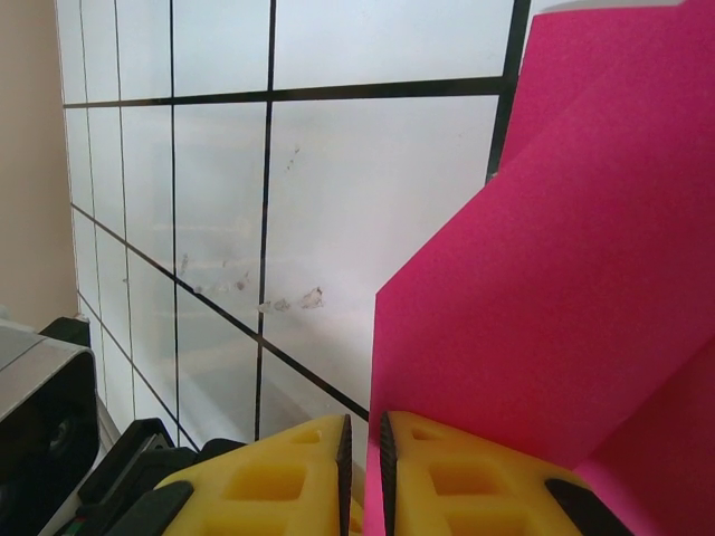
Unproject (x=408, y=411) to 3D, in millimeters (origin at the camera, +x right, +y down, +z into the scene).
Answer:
(10, 27, 87)

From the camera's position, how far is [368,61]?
126 millimetres

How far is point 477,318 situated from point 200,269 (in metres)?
0.189

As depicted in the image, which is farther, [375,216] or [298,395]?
[298,395]

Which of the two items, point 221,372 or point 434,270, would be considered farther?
point 221,372

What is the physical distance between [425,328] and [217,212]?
0.156 m

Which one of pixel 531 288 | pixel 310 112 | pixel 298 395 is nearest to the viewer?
pixel 531 288

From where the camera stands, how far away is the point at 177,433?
29.4 cm

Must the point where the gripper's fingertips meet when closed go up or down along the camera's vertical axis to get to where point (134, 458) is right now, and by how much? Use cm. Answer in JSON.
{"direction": "down", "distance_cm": 3.4}

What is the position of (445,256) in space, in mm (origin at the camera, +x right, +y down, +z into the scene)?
(15, -3, 77)

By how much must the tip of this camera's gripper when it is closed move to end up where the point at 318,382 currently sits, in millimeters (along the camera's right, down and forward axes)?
(-16, 6, 70)

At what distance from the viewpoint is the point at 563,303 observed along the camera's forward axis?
2.52 inches

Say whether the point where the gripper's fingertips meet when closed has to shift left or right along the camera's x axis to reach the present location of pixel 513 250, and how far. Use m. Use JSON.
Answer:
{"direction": "right", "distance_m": 0.022}

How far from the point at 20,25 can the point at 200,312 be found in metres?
0.420

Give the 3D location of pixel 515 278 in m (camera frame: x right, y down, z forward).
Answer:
(0.025, 0.001, 0.068)

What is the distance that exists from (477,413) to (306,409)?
0.355ft

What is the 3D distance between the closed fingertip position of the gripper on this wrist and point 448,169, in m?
0.066

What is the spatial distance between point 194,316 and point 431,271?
7.84 inches

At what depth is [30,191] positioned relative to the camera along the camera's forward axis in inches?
19.02

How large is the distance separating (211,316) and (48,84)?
0.411 meters

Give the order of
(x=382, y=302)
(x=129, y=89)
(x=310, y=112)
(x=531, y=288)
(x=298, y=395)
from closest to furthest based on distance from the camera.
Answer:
(x=531, y=288) → (x=382, y=302) → (x=310, y=112) → (x=298, y=395) → (x=129, y=89)

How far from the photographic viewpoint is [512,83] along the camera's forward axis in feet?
0.313

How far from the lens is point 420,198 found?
11.8cm

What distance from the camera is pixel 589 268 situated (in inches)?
2.40

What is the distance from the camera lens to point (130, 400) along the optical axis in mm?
381

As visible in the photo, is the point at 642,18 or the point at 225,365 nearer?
the point at 642,18

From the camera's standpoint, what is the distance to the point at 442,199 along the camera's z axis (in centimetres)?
11.3
